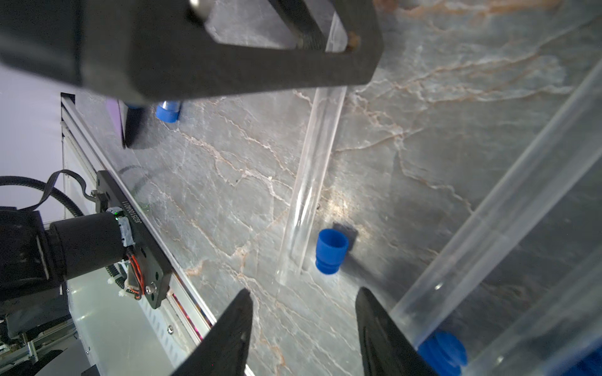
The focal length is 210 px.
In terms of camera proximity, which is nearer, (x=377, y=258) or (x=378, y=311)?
(x=378, y=311)

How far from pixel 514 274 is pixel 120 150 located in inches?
14.88

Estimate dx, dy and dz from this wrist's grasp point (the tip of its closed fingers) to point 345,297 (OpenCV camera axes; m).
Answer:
(0.024, 0.010, 0.025)

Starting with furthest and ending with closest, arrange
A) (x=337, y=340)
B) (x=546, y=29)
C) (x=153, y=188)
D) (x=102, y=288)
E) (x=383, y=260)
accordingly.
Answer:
(x=102, y=288)
(x=153, y=188)
(x=337, y=340)
(x=383, y=260)
(x=546, y=29)

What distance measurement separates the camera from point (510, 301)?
8.1 centimetres

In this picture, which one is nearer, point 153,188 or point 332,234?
point 332,234

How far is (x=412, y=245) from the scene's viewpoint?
0.10 meters

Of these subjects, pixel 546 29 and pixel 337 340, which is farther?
pixel 337 340

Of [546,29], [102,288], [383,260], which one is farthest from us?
[102,288]

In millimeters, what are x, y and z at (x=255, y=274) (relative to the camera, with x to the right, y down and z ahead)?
(-35, 64, 159)

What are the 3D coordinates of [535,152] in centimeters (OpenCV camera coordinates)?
(8.1, -1.0, 7.3)

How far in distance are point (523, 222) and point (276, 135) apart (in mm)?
119

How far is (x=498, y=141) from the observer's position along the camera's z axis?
0.08m

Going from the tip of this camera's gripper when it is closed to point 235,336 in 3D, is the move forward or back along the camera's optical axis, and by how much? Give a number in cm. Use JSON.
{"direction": "back", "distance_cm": 1.9}

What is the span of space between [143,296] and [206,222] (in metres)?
0.19

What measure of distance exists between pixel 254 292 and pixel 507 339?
14.3 cm

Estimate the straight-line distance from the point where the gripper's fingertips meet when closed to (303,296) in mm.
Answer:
45

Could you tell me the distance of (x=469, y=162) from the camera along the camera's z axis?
0.272 ft

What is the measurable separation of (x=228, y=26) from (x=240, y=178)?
0.317 feet

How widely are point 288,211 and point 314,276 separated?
1.58 inches

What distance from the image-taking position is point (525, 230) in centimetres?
7.6

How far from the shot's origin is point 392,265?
0.340 ft

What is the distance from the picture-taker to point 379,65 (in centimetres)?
9.6

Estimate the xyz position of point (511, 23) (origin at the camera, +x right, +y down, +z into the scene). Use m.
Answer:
(0.072, -0.051, 0.072)

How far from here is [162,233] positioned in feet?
0.77

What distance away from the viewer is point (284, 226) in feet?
0.45

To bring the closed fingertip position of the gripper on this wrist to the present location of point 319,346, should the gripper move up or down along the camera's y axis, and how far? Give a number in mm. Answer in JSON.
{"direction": "down", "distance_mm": 46}
